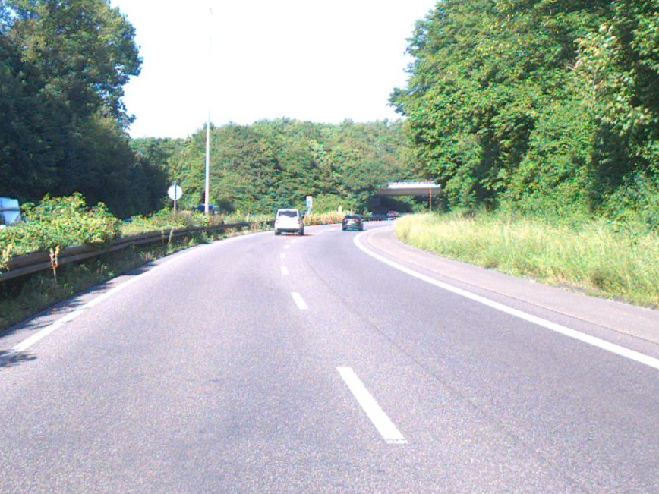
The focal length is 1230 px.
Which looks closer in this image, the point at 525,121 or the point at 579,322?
the point at 579,322

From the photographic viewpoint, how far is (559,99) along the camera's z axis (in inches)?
2171

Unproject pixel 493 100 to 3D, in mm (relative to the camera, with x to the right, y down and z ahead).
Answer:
(7410, -6330, 55615)

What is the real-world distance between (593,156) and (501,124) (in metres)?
9.42

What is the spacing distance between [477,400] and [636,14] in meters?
23.5

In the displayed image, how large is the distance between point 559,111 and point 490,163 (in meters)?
15.5

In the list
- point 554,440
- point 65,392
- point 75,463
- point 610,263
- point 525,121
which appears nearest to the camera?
point 75,463

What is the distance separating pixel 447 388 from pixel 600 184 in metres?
31.6

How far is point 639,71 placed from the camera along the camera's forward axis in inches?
1370

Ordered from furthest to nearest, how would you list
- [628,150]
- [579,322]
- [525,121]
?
[525,121]
[628,150]
[579,322]

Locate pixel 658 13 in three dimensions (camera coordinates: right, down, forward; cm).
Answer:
(833, -566, 3136)

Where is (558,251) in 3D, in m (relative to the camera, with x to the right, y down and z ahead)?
(6.08, 0.10, 32.95)

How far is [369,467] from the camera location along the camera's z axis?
773cm

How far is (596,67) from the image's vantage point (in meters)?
34.1

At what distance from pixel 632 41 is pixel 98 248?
16164 mm

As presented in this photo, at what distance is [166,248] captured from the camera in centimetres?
4507

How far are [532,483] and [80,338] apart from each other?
8673 mm

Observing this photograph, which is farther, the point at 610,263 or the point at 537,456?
the point at 610,263

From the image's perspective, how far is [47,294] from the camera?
2096cm

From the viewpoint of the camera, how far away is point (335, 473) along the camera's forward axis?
7.40 metres

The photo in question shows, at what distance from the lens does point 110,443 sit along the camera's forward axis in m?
8.24

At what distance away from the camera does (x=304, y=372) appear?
12339 millimetres

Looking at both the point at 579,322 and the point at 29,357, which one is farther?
the point at 579,322
